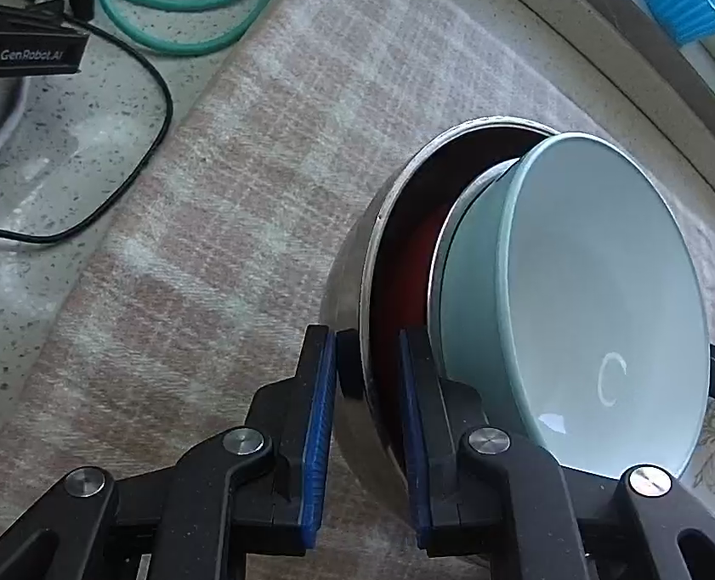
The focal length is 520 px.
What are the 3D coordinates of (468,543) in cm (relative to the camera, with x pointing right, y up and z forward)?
(1.6, -3.9, 7.2)

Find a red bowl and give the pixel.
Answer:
(403,270)

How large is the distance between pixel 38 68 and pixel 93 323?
10.5cm

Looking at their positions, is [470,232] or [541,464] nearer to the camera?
[541,464]

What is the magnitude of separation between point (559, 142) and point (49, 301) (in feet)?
0.68

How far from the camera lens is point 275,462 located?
81mm

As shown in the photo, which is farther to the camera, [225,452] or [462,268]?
[462,268]

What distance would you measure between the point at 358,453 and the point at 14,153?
0.676 ft

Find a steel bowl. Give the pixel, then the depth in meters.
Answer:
(356,295), 0.117 meters

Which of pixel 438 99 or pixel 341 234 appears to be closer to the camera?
pixel 341 234

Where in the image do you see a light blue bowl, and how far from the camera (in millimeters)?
[603,287], 146 millimeters

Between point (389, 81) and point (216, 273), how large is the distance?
0.16 meters

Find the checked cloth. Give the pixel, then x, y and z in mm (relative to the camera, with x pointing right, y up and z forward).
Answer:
(297, 117), at (-30, 85, 248)

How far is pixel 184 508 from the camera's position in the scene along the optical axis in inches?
2.64

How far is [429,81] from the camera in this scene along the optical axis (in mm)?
303

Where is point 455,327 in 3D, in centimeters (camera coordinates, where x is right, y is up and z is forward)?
(2.0, -0.8, 10.9)

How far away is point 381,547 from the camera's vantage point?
0.711ft

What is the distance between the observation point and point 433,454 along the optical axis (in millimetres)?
80

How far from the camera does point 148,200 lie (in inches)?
7.93

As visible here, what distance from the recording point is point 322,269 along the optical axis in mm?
238

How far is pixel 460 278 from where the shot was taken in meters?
0.11
